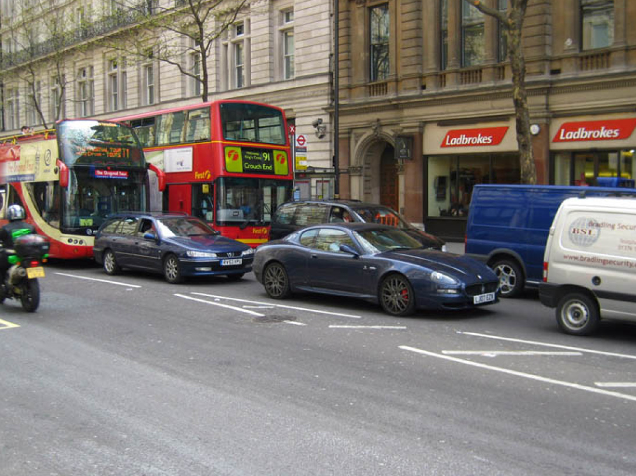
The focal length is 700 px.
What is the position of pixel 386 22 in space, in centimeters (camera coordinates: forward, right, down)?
(2721, 266, -838)

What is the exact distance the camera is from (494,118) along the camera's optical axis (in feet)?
76.3

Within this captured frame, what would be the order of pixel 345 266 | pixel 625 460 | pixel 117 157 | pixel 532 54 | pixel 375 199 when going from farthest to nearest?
pixel 375 199, pixel 532 54, pixel 117 157, pixel 345 266, pixel 625 460

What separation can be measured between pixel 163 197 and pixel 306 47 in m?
12.6

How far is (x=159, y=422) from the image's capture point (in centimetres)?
566

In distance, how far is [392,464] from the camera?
4.71 m

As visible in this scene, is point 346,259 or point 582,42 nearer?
point 346,259

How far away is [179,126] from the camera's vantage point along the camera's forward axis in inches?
774

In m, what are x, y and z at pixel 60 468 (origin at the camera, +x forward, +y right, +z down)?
(4.72, -1.75, 1.57)

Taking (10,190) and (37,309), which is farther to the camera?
(10,190)

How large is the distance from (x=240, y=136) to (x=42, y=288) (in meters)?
6.89

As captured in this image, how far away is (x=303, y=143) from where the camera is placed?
22153mm

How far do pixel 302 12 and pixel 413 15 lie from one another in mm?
6309

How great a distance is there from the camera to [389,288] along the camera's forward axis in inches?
419

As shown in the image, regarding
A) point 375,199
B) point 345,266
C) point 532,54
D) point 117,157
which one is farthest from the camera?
point 375,199

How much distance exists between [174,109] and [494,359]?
1451 cm

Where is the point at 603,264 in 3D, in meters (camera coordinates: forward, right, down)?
(8.80, 3.63, 0.34)

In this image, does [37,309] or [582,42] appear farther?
[582,42]

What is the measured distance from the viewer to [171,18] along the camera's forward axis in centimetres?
2800

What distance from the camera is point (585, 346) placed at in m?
8.44

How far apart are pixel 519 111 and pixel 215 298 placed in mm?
8188

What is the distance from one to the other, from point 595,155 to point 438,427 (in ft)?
58.1

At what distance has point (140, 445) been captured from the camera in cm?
513
